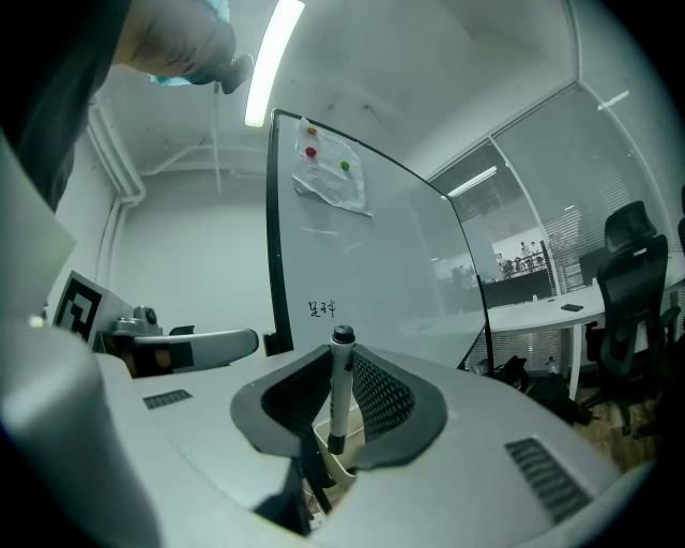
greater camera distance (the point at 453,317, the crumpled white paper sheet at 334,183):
the point at 453,317
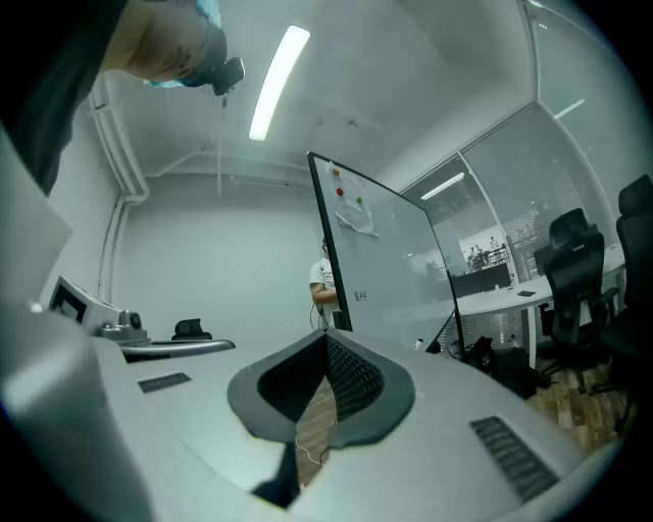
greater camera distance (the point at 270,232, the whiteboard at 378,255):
the point at 270,232
